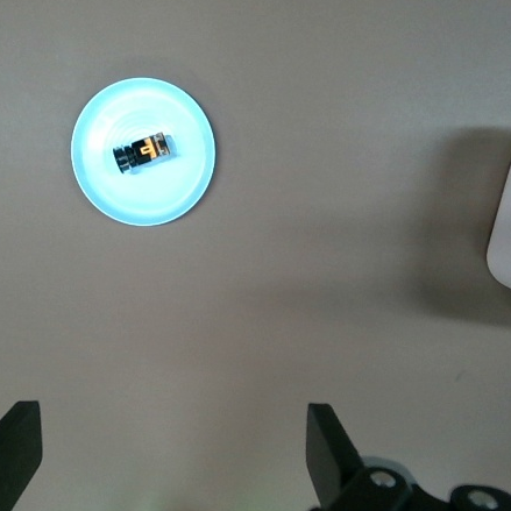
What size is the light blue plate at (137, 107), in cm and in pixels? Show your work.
Actual span: about 18.5 cm
Edges: (143, 78), (143, 225)
Span in the image = 225 - 78 = 147 px
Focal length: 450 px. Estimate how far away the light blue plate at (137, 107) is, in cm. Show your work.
Distance = focal length * actual span / span in the image = 450 * 18.5 / 147 = 56.6 cm
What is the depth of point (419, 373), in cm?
63.5
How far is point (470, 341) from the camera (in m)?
0.623
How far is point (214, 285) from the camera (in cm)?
62.3
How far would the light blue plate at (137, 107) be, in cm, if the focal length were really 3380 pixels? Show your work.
Distance = focal length * actual span / span in the image = 3380 * 18.5 / 147 = 425.4 cm
